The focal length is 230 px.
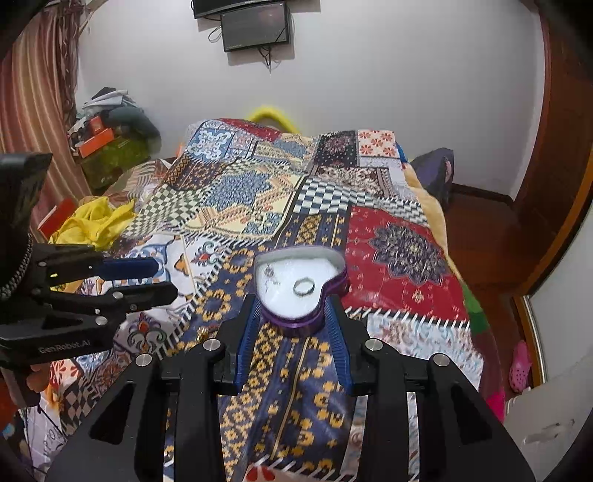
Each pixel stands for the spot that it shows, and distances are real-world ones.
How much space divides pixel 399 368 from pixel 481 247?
58.99 inches

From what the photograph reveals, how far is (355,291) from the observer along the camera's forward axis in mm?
232

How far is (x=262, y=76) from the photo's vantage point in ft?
3.647

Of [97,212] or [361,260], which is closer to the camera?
[361,260]

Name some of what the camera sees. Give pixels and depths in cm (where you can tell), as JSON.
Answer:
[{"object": "quilt", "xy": [404, 248], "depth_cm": 26.5}, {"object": "ring", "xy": [304, 287]}]

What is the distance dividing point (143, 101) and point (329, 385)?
1.984 m

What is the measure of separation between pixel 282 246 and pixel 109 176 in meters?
1.641

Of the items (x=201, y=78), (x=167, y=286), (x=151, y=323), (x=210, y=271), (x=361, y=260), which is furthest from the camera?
(x=201, y=78)

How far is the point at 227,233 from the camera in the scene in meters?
0.337

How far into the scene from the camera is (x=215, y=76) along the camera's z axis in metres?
1.118

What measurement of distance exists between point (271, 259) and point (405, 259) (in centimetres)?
16.0

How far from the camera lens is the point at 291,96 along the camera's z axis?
1.183 meters

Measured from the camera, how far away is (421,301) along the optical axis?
0.683ft

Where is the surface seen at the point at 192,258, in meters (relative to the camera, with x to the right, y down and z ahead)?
(-0.136, 0.019, 0.303)

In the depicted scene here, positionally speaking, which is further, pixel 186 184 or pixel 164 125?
pixel 164 125

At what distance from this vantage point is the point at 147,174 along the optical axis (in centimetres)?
94.2

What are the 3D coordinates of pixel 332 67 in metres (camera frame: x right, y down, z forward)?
(0.249, -1.024, 1.010)

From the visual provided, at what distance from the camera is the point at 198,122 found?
67.6 cm
